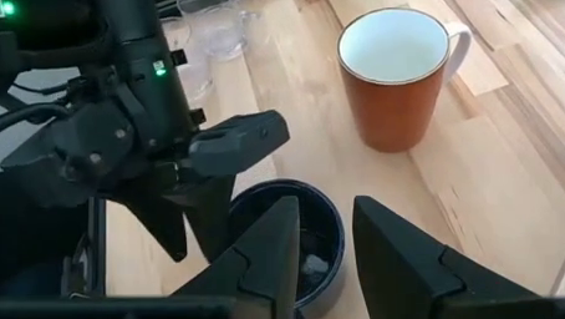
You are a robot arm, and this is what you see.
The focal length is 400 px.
Who is nearer to the camera, the point at x=253, y=99 or the point at x=326, y=314? Answer: That's the point at x=326, y=314.
Estimate the distance from the camera to the point at x=59, y=141. Answer: Somewhere near 19.6 cm.
Can you tell how far the point at x=100, y=268 is from the camera? Answer: Maybe 41.8 cm.
Please tell me the depth of the point at x=391, y=177 as seen from the camera. Answer: About 40.3 cm.
